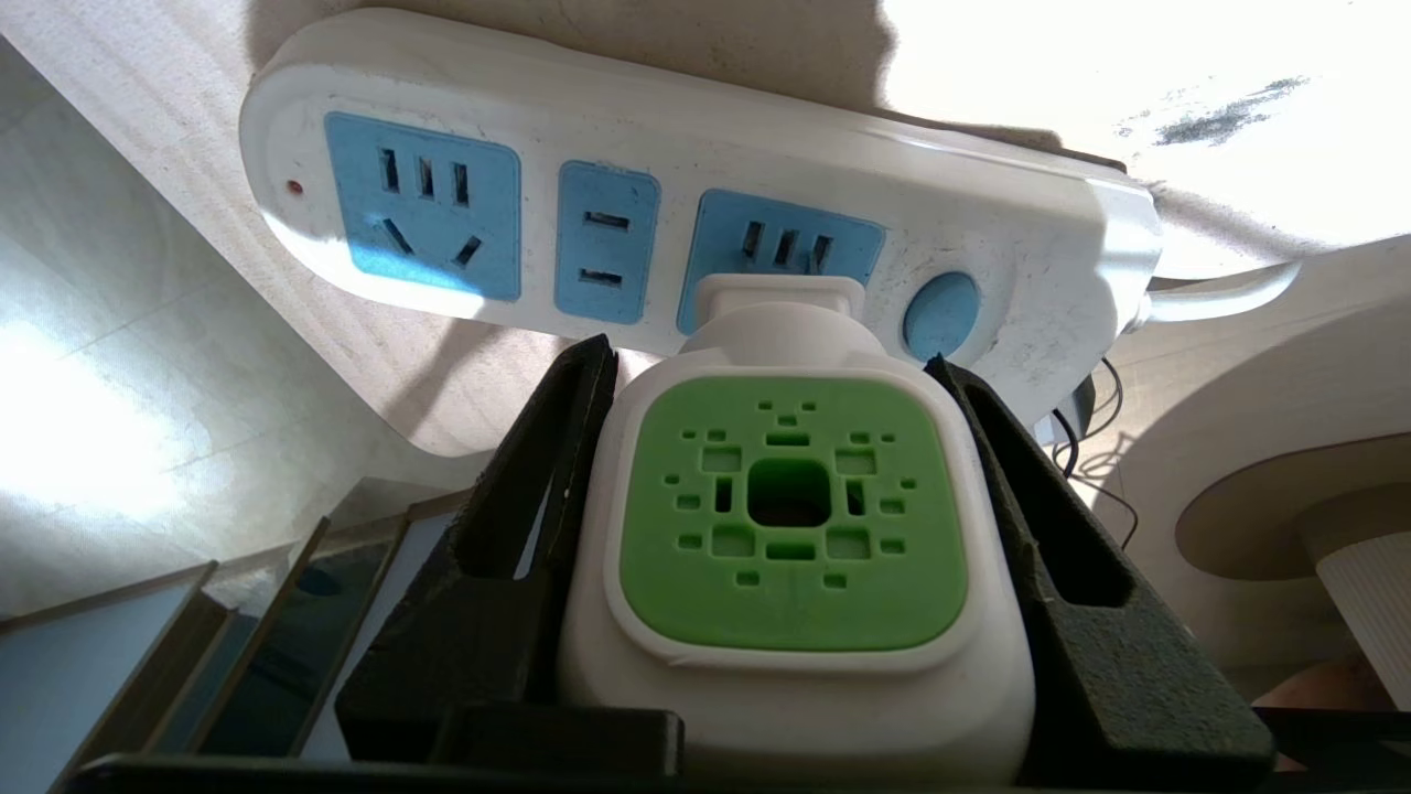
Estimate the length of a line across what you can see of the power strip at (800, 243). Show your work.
Physical size ≈ 18.7 cm
Edge pixels: (240, 123), (1135, 315)
Apparent size = sqrt((1135 - 240)^2 + (315 - 123)^2) = 915 px
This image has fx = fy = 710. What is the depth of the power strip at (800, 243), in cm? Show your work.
Depth = focal length * physical size / apparent size = 710 * 18.7 / 915 = 14.5 cm
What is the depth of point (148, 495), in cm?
172.0
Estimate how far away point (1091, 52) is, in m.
0.134
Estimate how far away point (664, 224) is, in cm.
14.2
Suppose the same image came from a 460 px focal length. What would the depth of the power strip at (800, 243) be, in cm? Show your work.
Depth = focal length * physical size / apparent size = 460 * 18.7 / 915 = 9.4 cm
